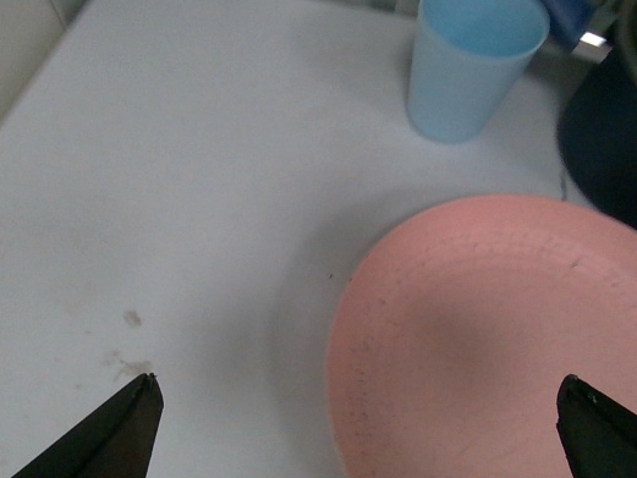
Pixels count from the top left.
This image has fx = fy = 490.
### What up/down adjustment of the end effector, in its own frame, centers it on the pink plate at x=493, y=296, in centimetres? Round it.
9 centimetres down.

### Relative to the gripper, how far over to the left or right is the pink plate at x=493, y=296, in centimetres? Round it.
11 centimetres right.

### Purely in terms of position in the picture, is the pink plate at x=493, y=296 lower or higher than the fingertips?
Higher.

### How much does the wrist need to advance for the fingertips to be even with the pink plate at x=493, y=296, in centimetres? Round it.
Roughly 18 centimetres.

